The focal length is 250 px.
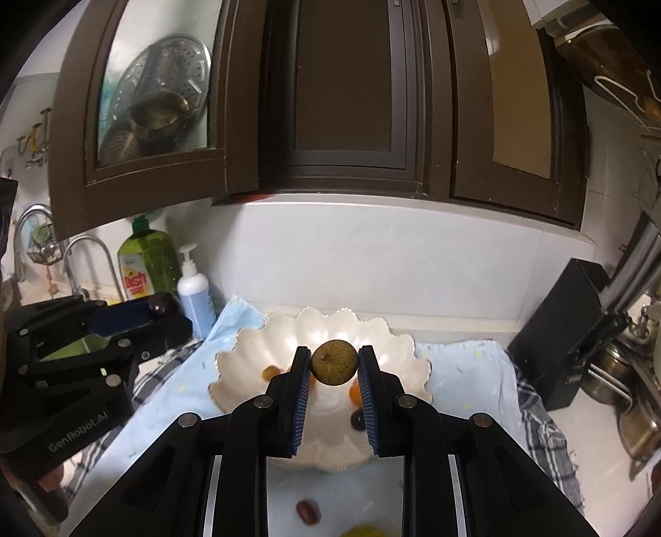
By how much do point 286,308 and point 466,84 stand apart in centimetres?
54.0

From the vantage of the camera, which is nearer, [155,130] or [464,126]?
[155,130]

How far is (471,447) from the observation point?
0.175ft

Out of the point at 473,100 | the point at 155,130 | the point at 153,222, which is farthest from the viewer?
the point at 153,222

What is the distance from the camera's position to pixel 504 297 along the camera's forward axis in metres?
0.401

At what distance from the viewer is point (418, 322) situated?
1.436 feet

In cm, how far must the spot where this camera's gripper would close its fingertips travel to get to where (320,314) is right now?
30.5

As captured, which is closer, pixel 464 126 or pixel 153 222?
pixel 464 126

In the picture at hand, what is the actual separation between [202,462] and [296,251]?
377 millimetres

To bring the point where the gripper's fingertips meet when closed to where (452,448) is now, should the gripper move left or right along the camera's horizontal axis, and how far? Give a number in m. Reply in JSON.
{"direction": "right", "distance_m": 0.035}

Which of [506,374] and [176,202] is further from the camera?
[506,374]

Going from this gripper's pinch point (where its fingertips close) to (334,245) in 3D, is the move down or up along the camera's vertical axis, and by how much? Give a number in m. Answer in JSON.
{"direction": "up", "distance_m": 0.098}

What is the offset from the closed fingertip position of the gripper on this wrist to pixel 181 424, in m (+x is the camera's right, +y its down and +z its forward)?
(-0.047, 0.006, -0.071)

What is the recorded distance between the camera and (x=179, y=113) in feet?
0.954

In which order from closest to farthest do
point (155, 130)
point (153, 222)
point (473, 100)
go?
point (155, 130) → point (473, 100) → point (153, 222)

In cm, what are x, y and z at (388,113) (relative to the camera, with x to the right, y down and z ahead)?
(11.0, -34.7, 42.6)

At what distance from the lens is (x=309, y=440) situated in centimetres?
26.6

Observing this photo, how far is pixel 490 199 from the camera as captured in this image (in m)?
0.389

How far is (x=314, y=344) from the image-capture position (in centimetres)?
41.9

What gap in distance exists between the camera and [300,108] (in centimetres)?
44.1

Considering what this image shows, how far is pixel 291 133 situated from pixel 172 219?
29.8cm

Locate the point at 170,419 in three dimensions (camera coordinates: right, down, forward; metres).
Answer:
(-0.232, 0.192, 0.268)

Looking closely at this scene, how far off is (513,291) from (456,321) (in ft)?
0.421

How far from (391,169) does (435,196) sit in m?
0.121

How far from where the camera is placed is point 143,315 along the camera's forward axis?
0.128 m

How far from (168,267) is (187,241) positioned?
0.075 m

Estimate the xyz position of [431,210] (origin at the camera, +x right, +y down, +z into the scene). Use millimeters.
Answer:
(148, -112, 358)
